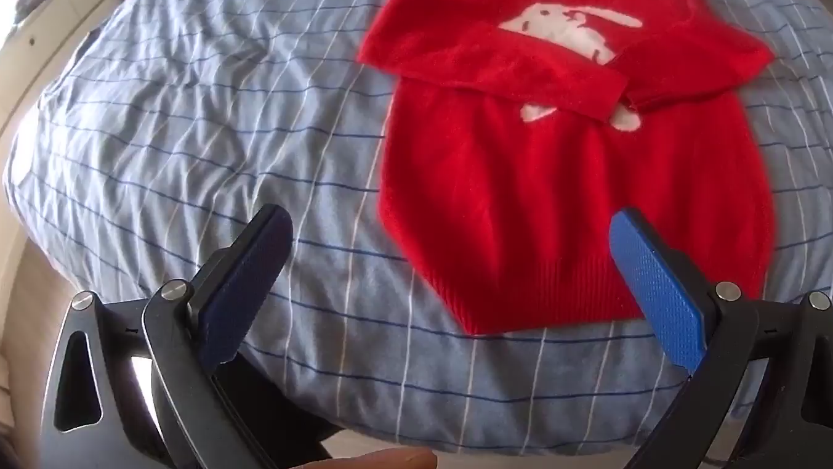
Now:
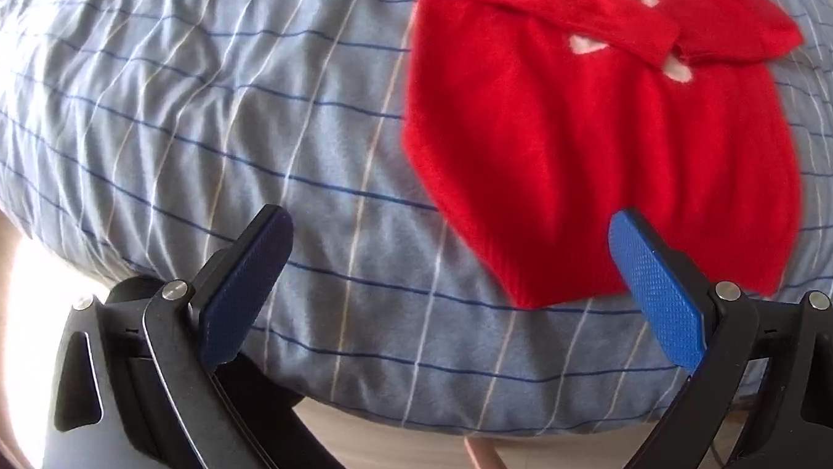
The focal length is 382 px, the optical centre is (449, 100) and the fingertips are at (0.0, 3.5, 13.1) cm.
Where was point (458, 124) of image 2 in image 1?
[421, 194]
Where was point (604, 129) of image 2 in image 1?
[547, 186]
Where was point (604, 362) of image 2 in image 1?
[572, 387]
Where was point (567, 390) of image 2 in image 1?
[538, 411]
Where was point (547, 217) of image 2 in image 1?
[492, 266]
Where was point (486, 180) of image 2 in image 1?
[442, 237]
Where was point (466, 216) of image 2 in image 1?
[424, 265]
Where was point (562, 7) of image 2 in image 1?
[516, 82]
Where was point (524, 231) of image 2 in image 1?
[474, 278]
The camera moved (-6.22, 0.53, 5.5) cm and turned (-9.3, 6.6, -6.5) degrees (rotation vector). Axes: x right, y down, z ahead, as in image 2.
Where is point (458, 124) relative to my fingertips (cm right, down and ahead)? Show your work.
Match in image 1: (421, 194)
Lens distortion: small
Corrected for the turn = (421, 194) rotated by (9.3, -6.6, 6.5) degrees = (371, 125)
Shift in x = 371 - 458 = -87 px
Pixels from centre = 371 - 449 = -78 px
Depth = (focal length · move right - pixels from centre · move ahead) / shift = (382 · (-6.22) - (-78) · 5.5) / (-87) = (-2376.04 - (-429)) / (-87) = -1947.04 / (-87) = 22.4 cm
Right of the camera = (x - centre x) · depth / focal length = (458 - 449) · 22.4 / 382 = 0.5 cm
Down from the camera = (y - centre y) · depth / focal length = (124 - 100) · 22.4 / 382 = 1.4 cm
From the fingertips = (right, down, depth) - fingertips = (0.5, 1.4, 22.4) - (0.0, 3.5, 13.1) = (0.5, -2.1, 9.3) cm
Between the fingers? no
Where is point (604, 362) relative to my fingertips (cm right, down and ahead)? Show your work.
Match in image 1: (572, 387)
Lens distortion: too large to triangulate
Depth by eye ≈ 19.0 cm
Right of the camera ≈ 10.1 cm
Down from the camera ≈ 17.1 cm
From the fingertips = (right, down, depth) - fingertips = (10.1, 17.1, 19.0) - (0.0, 3.5, 13.1) = (10.1, 13.6, 5.9) cm
Between the fingers? no
